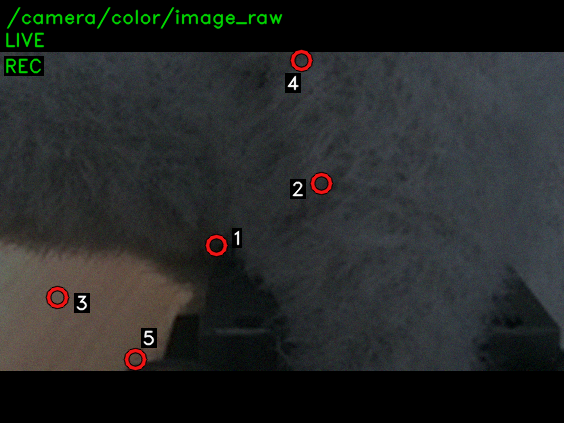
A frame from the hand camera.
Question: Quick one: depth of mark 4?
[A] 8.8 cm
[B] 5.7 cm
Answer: A

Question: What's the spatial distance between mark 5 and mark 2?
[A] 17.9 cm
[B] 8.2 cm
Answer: A

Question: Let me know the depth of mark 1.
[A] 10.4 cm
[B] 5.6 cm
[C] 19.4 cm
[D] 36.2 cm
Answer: A

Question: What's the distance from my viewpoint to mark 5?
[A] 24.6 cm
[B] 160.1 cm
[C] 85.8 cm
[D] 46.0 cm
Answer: A

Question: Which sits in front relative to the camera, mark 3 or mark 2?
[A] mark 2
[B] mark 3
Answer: A

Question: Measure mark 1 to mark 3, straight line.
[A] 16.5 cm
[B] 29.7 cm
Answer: A

